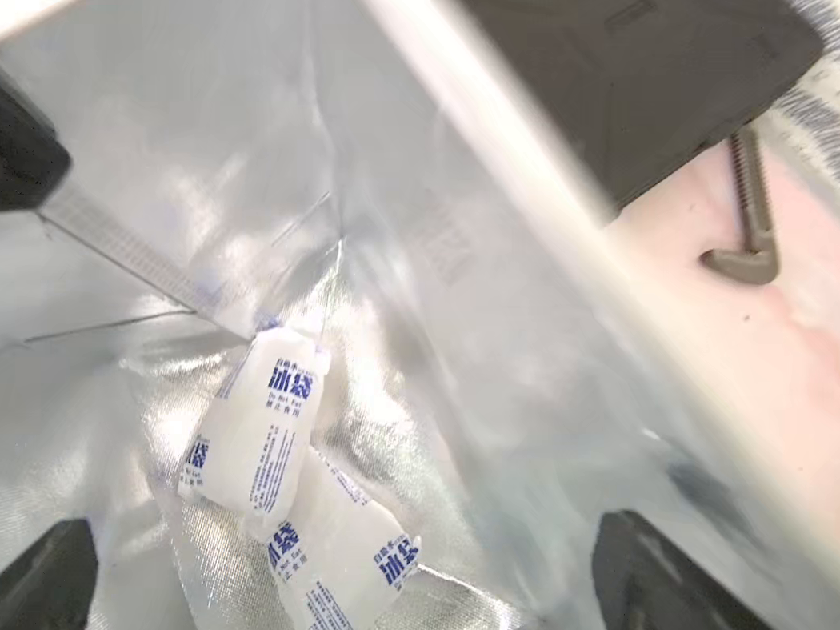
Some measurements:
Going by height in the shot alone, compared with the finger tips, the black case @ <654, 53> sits higher.
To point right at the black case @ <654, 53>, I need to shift 8.3 in right and 1.1 in up.
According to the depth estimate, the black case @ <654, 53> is 14.5 in from the camera.
